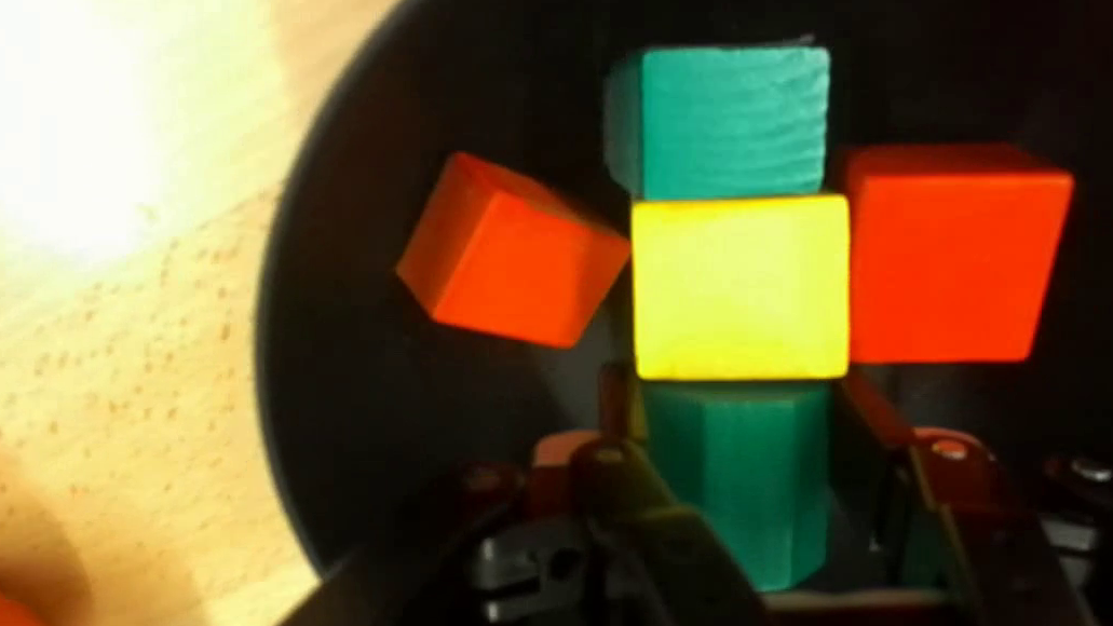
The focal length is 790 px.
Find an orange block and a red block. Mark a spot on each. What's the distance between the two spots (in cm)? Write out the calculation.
Orange block: at (528, 264), depth: about 14.8 cm
Red block: at (953, 269), depth: about 14.5 cm
Difference across the image: about 7.8 cm
Depth difference = 14.8 - 14.5 = 0.3 cm
Total distance = sqrt(difference across the image^2 + depth difference^2) = sqrt(7.8^2 + 0.3^2) = 7.8 cm
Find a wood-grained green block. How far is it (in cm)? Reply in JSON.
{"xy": [736, 124], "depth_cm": 13.4}
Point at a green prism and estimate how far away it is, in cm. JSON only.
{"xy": [758, 492], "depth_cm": 14.6}
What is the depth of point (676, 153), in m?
0.135
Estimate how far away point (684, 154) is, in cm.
13.5
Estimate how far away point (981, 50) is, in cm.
15.4
